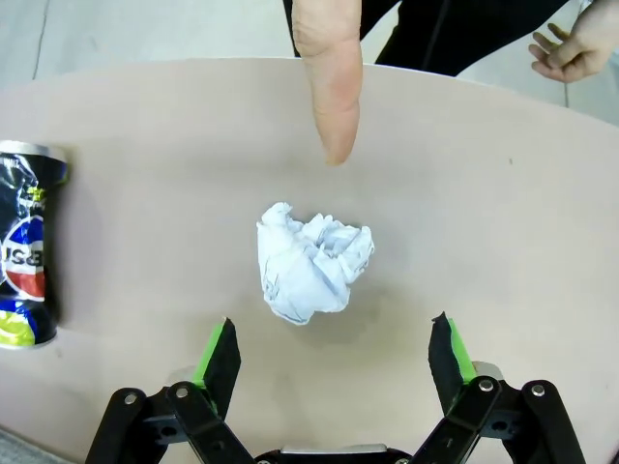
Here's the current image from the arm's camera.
How distant is the counter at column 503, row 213 from the dark printed can at column 24, row 243? Round it. ~0.27 metres
the crumpled white paper wad, width
Round it. ~0.05 metres
Quick one: the dark printed can or the counter, which is farther out from the camera? The counter
i need the depth for the crumpled white paper wad
Round it. ~0.16 metres
